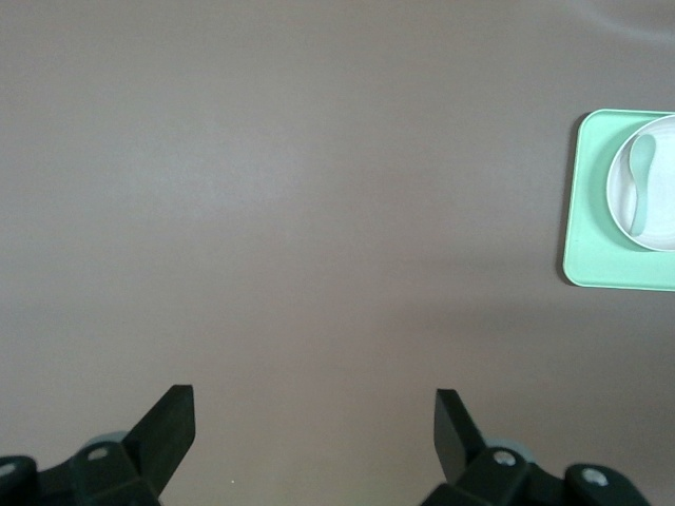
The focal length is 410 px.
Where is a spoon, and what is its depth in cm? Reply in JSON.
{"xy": [640, 157], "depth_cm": 59.6}
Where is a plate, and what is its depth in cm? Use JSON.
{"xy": [657, 237], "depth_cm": 60.8}
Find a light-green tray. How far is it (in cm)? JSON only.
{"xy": [601, 257], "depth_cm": 62.6}
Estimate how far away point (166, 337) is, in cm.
66.4
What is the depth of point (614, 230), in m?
0.619
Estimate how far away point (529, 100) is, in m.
0.609
